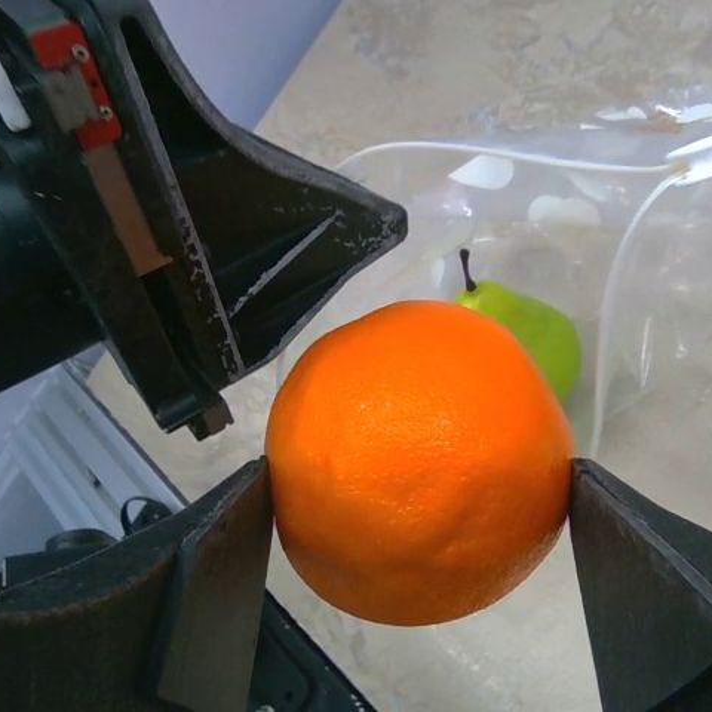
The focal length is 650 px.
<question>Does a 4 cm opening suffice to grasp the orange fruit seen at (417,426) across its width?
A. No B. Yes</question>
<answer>A.</answer>
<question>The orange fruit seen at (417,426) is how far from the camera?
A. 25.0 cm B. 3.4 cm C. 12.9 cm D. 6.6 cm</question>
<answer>C.</answer>
